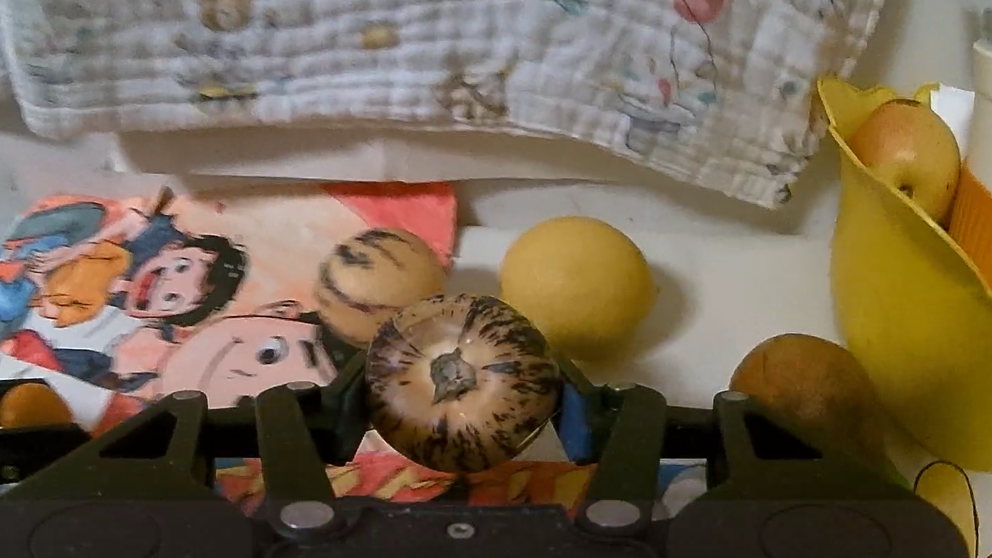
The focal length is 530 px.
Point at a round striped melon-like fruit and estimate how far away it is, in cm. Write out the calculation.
Location: (379, 272)
Edges: (321, 317), (425, 243)
Size in the image = √((425 - 321)² + (317 - 243)²) = 128 px
Actual size ≈ 5.2 cm
Depth = focal length × actual size / size in the image = 530 × 5.2 / 128 = 21.5 cm
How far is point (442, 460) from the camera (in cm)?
10.9
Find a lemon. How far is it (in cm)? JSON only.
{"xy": [573, 275], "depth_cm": 18.7}
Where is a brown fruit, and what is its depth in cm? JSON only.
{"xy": [810, 379], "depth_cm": 13.2}
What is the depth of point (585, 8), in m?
0.195
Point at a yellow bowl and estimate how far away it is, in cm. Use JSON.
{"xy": [907, 338], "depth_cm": 12.9}
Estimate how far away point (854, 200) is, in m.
0.157
